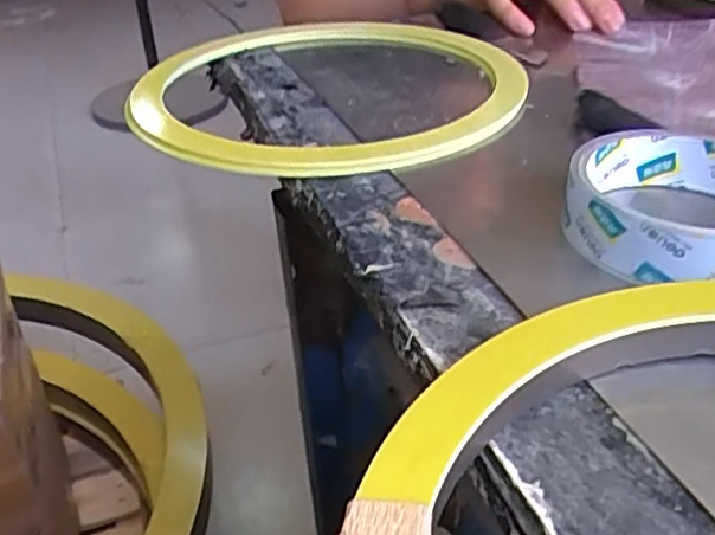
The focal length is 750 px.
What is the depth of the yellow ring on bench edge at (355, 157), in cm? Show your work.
Opposite edges: (123, 115), (530, 85)
True size ≈ 23.2 cm
Size in pixels = √((530 - 123)² + (115 - 85)²) = 408 px
Distance from the camera = focal length × true size / size in pixels = 750 × 23.2 / 408 = 42.6 cm
